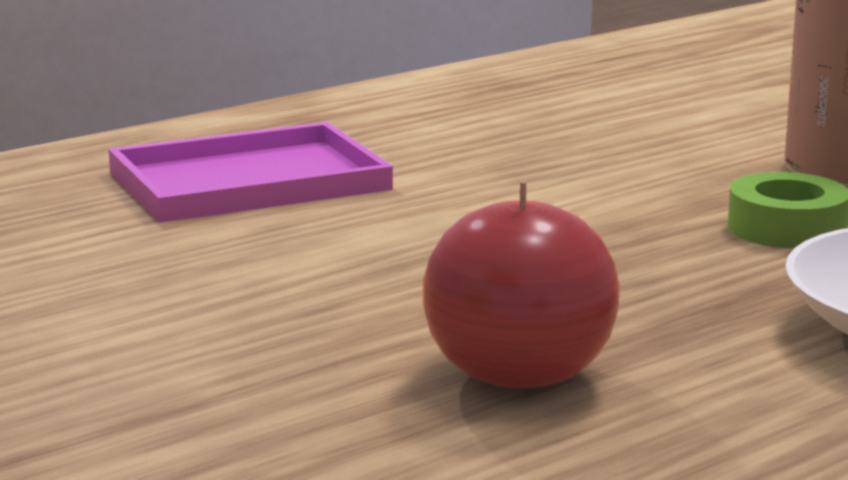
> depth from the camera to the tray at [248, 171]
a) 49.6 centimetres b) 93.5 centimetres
b)
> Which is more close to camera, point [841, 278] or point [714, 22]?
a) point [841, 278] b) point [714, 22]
a)
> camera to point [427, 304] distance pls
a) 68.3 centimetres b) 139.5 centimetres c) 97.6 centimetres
a)
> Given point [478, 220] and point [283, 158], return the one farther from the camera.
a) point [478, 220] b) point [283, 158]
b)
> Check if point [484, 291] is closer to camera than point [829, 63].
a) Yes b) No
a)
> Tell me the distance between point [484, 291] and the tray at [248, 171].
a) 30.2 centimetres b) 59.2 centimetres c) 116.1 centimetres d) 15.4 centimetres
a)
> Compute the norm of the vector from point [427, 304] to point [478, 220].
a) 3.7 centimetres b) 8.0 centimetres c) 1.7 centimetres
a)
